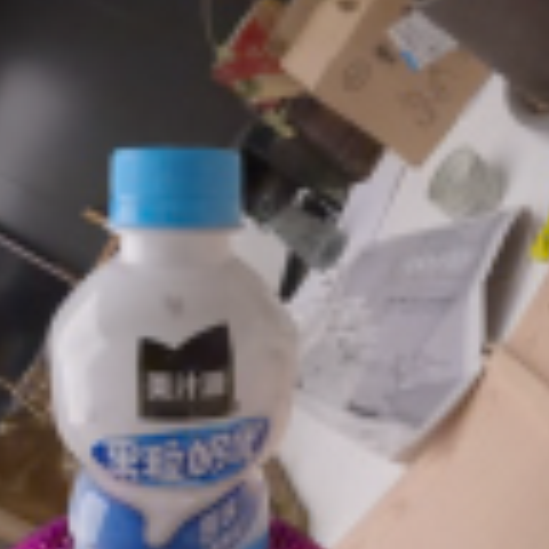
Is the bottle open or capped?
The bottle is capped.
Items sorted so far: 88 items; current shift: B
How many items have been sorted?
88 items
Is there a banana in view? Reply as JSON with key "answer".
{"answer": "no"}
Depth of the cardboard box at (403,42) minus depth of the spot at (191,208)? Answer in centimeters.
My estimate is 58.8 centimetres.
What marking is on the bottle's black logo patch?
It has white Chinese characters on it.
